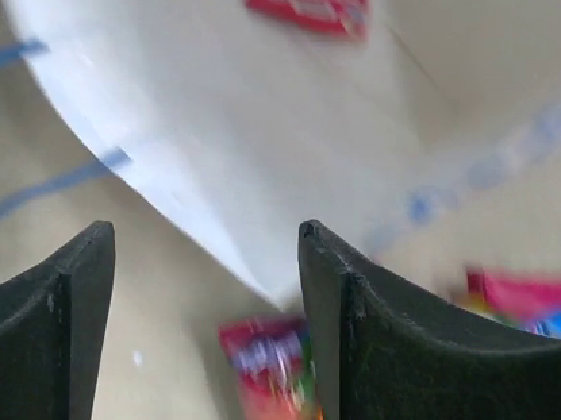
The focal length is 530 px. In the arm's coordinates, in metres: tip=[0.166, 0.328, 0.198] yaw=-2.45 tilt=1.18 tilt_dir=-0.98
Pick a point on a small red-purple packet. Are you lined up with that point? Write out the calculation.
Small red-purple packet: pixel (275, 399)
Where the gripper would land if it went straight down: (135, 280)
Error right in the image ≈ 0.074 m
Error up in the image ≈ -0.065 m
Image right, in the arm's axes = (cos(yaw), sin(yaw)) = (cos(-2.45), sin(-2.45)) = (-0.770, -0.638)
Image up, in the arm's axes = (-sin(yaw), cos(yaw)) = (0.638, -0.770)
Move = error right * image right + error up * image up = 0.074 * (-0.770, -0.638) + (-0.065) * (0.638, -0.770) = (-0.098, 0.003) m
Goal = tip + move = (0.166, 0.328) + (-0.098, 0.003) = (0.068, 0.331) m
Length of the move = sqrt((-0.098)^2 + 0.003^2) = 0.098 m
Lined up (within 0.02 m)? 0.098 >= 0.02, so no
